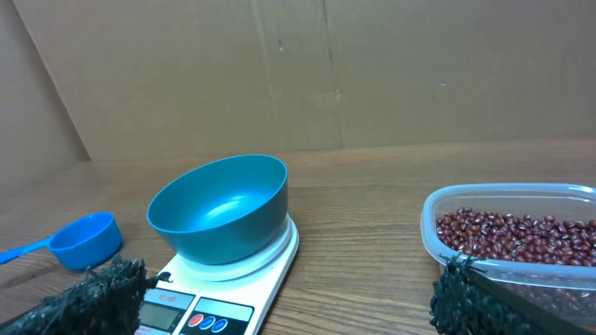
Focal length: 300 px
[INFO] Up/down to aim the gripper at the white scale at pixel (216, 299) (camera frame): down
[INFO] the blue scoop at pixel (86, 242) separation from fingertips: 43.7 cm
[INFO] forward fingertip travel left to the bowl at pixel (216, 213): 28.1 cm
[INFO] lateral correction for the bowl at pixel (216, 213): left
[INFO] the white scale at pixel (216, 299) camera range: 30.9 cm
